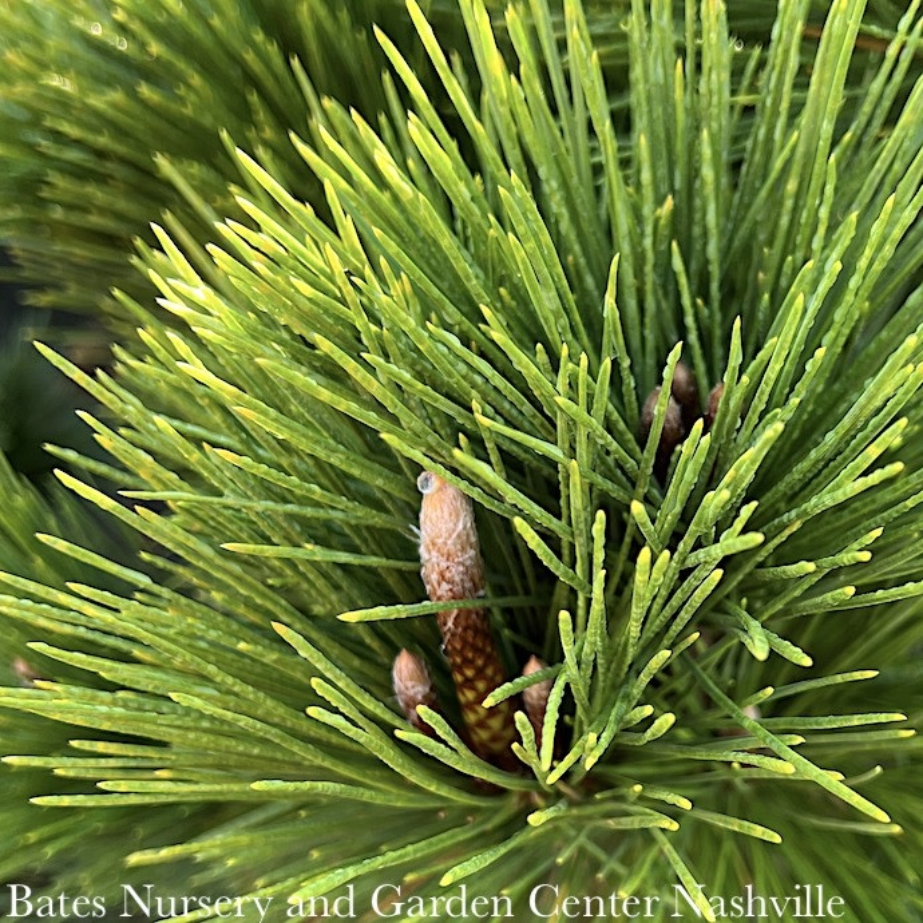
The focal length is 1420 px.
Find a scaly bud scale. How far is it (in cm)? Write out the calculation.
Pixel: (463, 624)
Opposite edges: (428, 471), (495, 760)
Apparent size = √((495 - 428)² + (760 - 471)²) = 297 px
Real size ≈ 3.8 cm
Distance from the camera = focal length × real size / apparent size = 1420 × 3.8 / 297 = 18.2 cm
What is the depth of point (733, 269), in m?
0.198
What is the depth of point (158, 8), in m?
0.221
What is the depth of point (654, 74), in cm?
18.8
